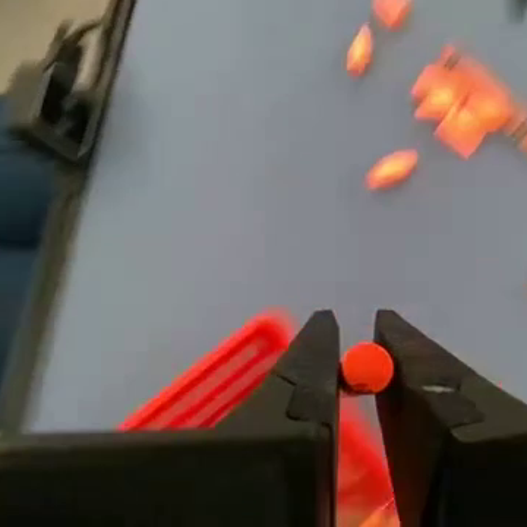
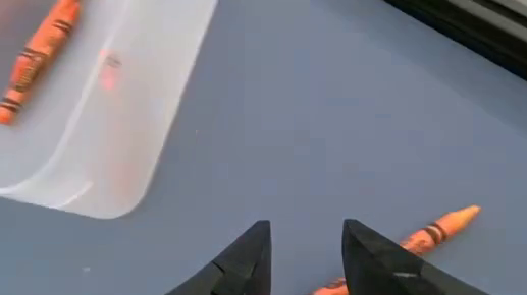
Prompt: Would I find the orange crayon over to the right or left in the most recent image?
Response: left

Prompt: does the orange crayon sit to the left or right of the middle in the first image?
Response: right

